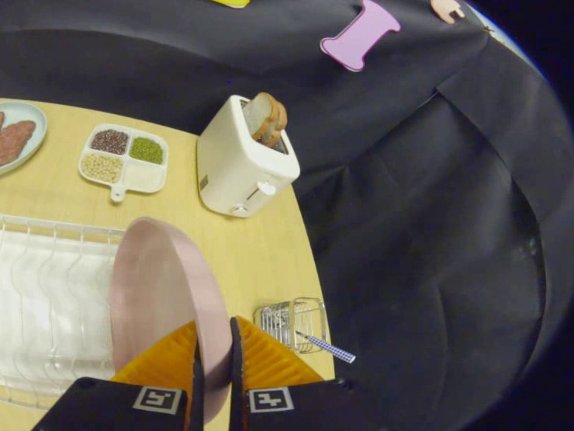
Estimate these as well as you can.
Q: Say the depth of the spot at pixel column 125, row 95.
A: 17.4 in
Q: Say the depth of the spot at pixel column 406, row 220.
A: 32.2 in
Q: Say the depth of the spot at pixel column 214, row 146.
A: 17.2 in
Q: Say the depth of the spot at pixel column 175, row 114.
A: 21.9 in
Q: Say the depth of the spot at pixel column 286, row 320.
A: 14.1 in
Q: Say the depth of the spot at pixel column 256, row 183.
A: 16.1 in
